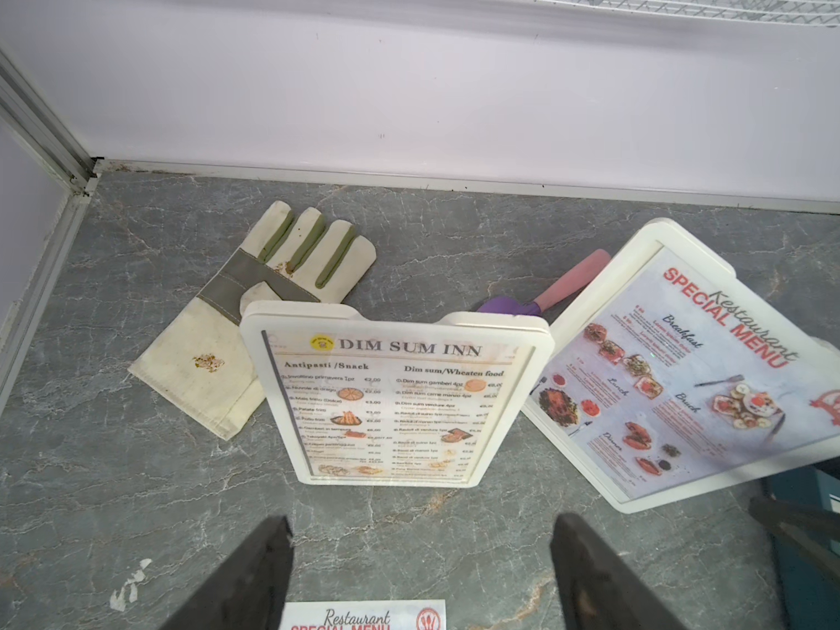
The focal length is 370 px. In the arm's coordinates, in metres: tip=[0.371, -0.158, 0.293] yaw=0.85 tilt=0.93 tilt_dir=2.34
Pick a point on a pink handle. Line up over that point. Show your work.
Pink handle: pixel (581, 270)
Going straight down, the gripper lands at: (382, 527)
Offset right in the picture ≈ 0.225 m
Offset up in the picture ≈ 0.253 m
Picture right, in the arm's axes = (cos(yaw), sin(yaw)) = (cos(0.85), sin(0.85)) = (0.660, 0.751)
Picture up, in the arm's axes = (-sin(yaw), cos(yaw)) = (-0.751, 0.660)
Move = offset right × picture right + offset up × picture up = 0.225 × (0.660, 0.751) + 0.253 × (-0.751, 0.660) = (-0.042, 0.336) m
New position = tip + move = (0.371, -0.158) + (-0.042, 0.336) = (0.329, 0.178) m
Length of the move = √((-0.042)² + 0.336²) = 0.339 m
Lined up to begin with (within 0.02 m)? 0.339 ≥ 0.02, so no
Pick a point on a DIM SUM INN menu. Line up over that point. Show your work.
DIM SUM INN menu: pixel (389, 397)
Going straight down, the gripper lands at: (382, 527)
Offset right in the picture ≈ -0.002 m
Offset up in the picture ≈ 0.072 m
Picture right, in the arm's axes = (cos(yaw), sin(yaw)) = (cos(0.85), sin(0.85)) = (0.660, 0.751)
Picture up, in the arm's axes = (-sin(yaw), cos(yaw)) = (-0.751, 0.660)
Move = offset right × picture right + offset up × picture up = -0.002 × (0.660, 0.751) + 0.072 × (-0.751, 0.660) = (-0.055, 0.046) m
New position = tip + move = (0.371, -0.158) + (-0.055, 0.046) = (0.316, -0.112) m
Length of the move = √((-0.055)² + 0.046²) = 0.072 m
Lined up to begin with (within 0.02 m)? 0.072 ≥ 0.02, so no
